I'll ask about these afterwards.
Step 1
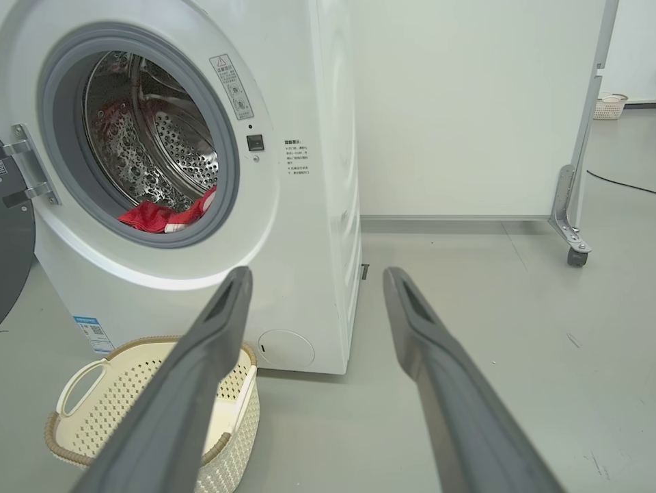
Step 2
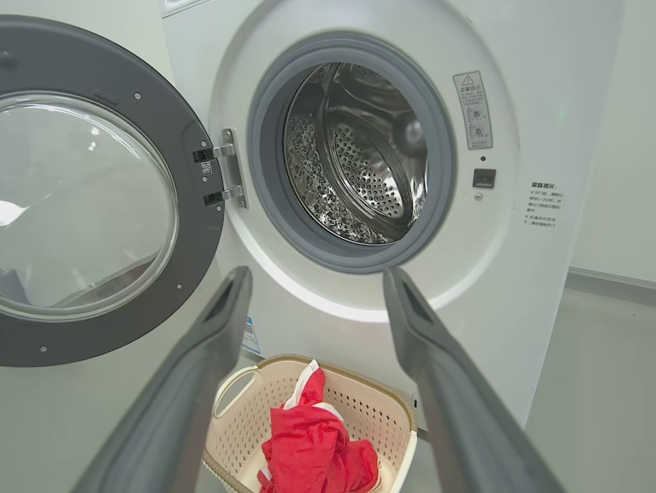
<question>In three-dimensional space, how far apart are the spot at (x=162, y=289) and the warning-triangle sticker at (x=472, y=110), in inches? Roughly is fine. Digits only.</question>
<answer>19</answer>
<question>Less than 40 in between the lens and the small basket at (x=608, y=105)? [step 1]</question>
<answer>no</answer>
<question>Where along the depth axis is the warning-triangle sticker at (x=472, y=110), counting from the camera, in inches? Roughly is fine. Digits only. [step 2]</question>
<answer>14</answer>
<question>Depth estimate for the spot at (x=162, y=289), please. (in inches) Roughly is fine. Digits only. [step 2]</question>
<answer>20</answer>
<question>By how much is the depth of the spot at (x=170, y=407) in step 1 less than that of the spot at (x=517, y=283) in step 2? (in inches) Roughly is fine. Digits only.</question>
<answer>13</answer>
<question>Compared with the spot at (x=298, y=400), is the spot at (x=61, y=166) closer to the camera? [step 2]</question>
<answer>yes</answer>
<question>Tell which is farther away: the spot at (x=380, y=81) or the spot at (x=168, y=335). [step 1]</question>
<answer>spot at (x=380, y=81)</answer>
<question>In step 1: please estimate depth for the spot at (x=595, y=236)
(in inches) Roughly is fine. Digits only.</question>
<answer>42</answer>
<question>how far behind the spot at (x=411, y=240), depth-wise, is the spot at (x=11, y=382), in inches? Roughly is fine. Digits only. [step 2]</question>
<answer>11</answer>
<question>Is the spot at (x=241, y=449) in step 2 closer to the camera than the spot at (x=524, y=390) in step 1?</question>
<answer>yes</answer>
